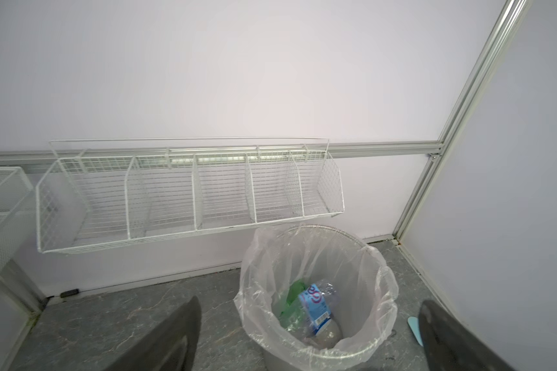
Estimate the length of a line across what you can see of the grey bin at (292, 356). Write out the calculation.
Real span ≈ 29.7 cm
Edges: (248, 336), (380, 252)
Span in pixels = √((380 - 248)² + (336 - 252)²) = 156 px
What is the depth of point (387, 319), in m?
0.368
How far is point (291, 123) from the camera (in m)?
0.553
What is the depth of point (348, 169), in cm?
70.3
